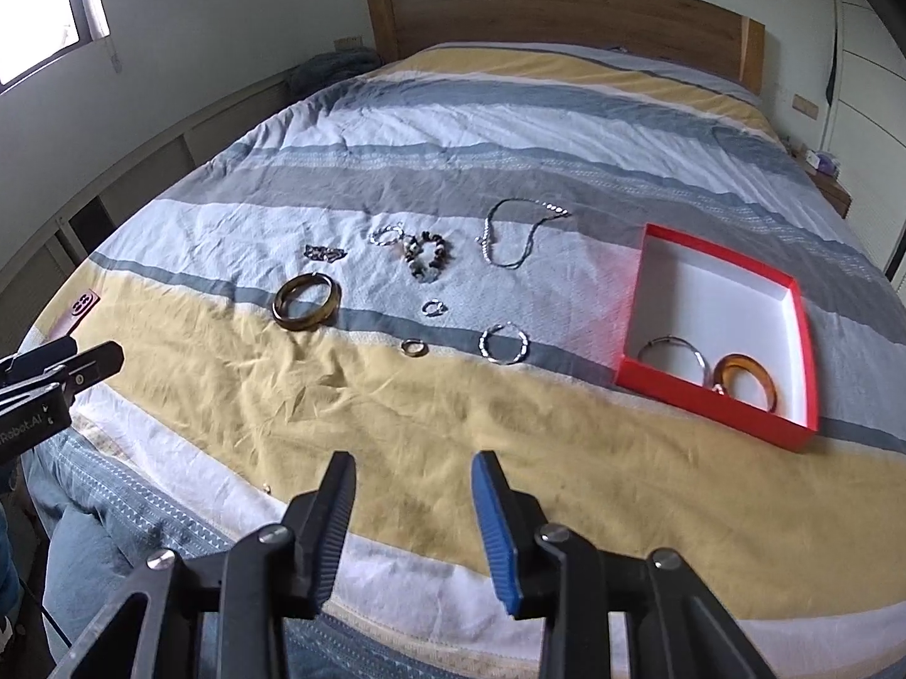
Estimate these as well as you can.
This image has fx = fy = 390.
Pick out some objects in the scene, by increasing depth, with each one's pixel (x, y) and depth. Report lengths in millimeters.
1. silver ring: [411, 347]; 337 mm
2. silver ring: [434, 307]; 365 mm
3. brown bangle: [318, 315]; 377 mm

